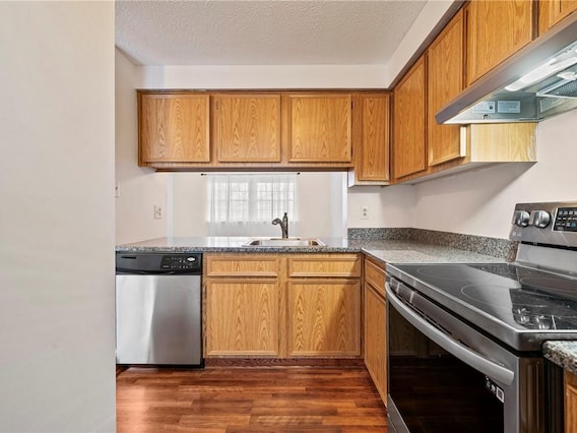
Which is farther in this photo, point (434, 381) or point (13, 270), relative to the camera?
point (434, 381)

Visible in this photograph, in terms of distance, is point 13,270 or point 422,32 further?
point 422,32

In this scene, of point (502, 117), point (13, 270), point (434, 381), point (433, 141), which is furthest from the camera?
point (433, 141)

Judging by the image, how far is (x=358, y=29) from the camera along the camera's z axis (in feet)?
7.15

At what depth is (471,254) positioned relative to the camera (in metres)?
1.82

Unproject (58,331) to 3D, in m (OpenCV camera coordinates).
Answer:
(-0.46, 0.23, 0.64)

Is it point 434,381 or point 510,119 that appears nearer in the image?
point 434,381

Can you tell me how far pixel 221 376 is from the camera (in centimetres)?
219

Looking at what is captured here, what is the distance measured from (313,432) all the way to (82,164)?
1.61 m

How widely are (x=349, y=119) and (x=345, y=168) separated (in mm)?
393

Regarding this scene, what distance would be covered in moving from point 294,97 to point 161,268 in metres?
1.67

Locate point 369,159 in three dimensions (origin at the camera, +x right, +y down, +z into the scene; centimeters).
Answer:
(65, -46, 262)

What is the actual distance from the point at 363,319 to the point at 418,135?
129 centimetres

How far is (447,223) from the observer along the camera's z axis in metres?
2.20

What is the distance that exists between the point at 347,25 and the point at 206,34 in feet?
3.12

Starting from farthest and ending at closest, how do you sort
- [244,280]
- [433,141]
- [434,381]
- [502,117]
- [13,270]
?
[244,280] > [433,141] > [502,117] > [434,381] > [13,270]

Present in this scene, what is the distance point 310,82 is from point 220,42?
0.76 meters

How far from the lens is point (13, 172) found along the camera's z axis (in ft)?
1.76

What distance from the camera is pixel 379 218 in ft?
9.27

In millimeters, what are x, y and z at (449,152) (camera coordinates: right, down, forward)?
(802, -317, 1620)

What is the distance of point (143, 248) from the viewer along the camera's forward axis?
88.9 inches

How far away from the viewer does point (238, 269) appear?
7.58 ft

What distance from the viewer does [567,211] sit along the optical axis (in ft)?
4.05
